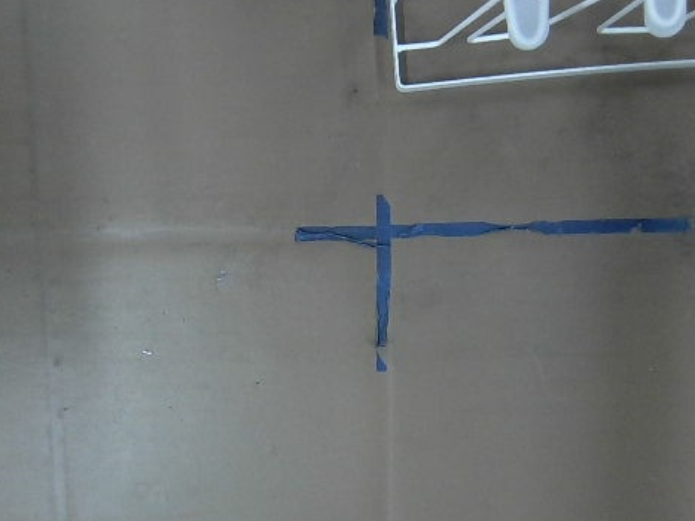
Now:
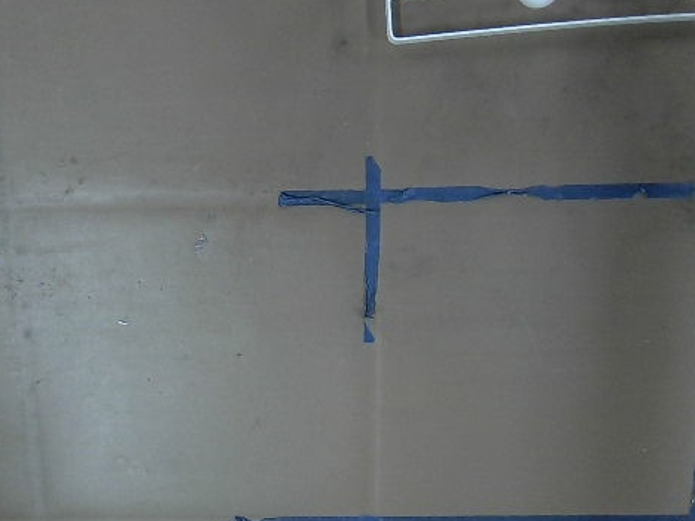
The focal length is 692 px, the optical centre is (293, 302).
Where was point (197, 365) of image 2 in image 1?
[216, 393]
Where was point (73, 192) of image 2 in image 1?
[104, 229]
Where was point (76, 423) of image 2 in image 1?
[100, 450]
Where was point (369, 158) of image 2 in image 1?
[380, 196]
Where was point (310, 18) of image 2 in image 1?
[324, 70]
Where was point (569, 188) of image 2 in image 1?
[569, 223]
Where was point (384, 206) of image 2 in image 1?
[394, 240]
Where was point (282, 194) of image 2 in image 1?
[298, 230]
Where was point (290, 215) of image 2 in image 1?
[306, 249]
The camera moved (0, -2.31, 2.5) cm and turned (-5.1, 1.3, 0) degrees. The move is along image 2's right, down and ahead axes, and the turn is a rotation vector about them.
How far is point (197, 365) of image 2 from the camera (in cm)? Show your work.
Match in image 1: (216, 393)
Lens distortion: small
Corrected for the turn = (216, 393) rotated by (5.1, -1.3, 0) degrees = (201, 331)
Disparity in y = 331 − 365 = -34 px
Pixels from centre = 331 − 302 = 29 px
Depth = (focal length × move down − pixels from centre × move ahead) / disparity = (692 × (-2.31) − 29 × 2.5) / (-34) = (-1598.52 − 72.5) / (-34) = -1671.02 / (-34) = 49.1 cm
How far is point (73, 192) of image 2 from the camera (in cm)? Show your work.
Match in image 1: (104, 229)
Lens distortion: small
Corrected for the turn = (104, 229) rotated by (5.1, -1.3, 0) degrees = (84, 165)
Disparity in y = 165 − 192 = -27 px
Pixels from centre = 165 − 302 = -137 px
Depth = (focal length × move down − pixels from centre × move ahead) / disparity = (692 × (-2.31) − (-137) × 2.5) / (-27) = (-1598.52 − (-342.5)) / (-27) = -1256.02 / (-27) = 46.5 cm
